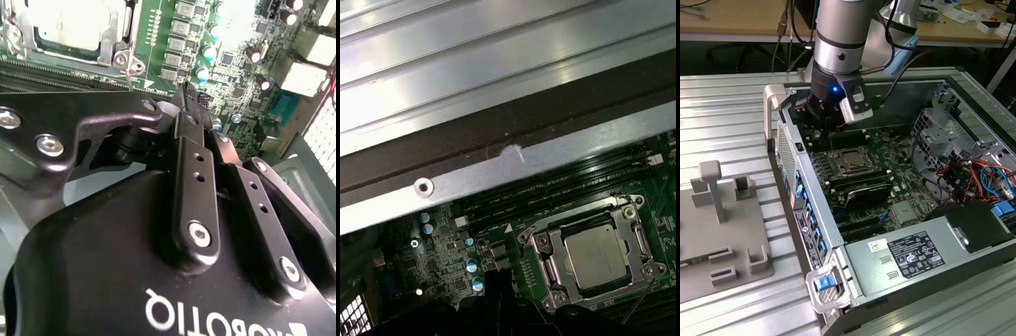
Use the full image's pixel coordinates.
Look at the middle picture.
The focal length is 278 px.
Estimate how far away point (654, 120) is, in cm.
6.7
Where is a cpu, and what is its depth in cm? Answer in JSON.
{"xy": [597, 258], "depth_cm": 20.7}
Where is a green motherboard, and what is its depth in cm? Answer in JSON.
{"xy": [452, 274], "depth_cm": 21.7}
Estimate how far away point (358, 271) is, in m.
0.16
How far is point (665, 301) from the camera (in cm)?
21.1
